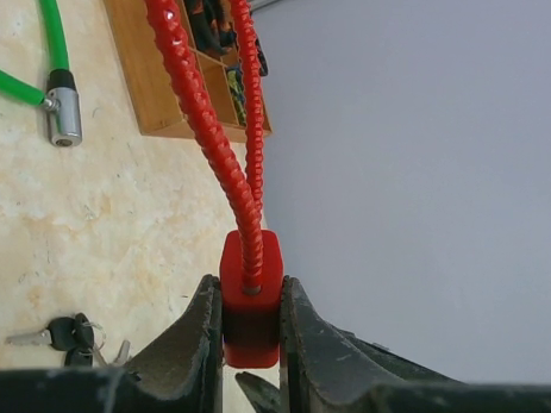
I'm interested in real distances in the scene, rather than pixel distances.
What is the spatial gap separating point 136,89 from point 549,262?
25.08 inches

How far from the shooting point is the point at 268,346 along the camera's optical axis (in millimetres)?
133

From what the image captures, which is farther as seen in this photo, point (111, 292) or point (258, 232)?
point (111, 292)

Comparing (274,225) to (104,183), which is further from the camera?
(274,225)

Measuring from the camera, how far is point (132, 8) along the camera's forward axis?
1.486ft

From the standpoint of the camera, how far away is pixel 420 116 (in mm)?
783

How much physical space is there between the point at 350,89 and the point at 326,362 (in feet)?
2.566

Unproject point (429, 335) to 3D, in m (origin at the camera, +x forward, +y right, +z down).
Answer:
(0.751, 0.247, 0.208)

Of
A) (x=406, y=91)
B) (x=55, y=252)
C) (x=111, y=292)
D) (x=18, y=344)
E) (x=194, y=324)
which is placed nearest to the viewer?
(x=194, y=324)

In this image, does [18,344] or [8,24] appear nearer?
[18,344]

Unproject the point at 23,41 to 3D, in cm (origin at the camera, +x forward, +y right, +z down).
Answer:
(33.7, -18.6, -12.2)

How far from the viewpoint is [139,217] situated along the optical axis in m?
0.425

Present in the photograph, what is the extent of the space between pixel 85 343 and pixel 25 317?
45mm

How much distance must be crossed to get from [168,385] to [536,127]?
796mm

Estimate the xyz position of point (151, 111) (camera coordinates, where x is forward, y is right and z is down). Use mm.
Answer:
(460, -123, -94)

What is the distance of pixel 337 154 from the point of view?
817 millimetres

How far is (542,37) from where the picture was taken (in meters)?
0.740

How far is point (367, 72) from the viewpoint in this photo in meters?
0.814

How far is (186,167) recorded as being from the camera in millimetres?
545

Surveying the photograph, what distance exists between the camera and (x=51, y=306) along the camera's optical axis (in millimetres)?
297

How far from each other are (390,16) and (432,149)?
240mm

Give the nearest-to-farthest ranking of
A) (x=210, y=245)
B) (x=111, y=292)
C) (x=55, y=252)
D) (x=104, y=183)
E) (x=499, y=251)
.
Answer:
(x=55, y=252) → (x=111, y=292) → (x=104, y=183) → (x=210, y=245) → (x=499, y=251)

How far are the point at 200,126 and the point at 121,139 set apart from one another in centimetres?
37.0
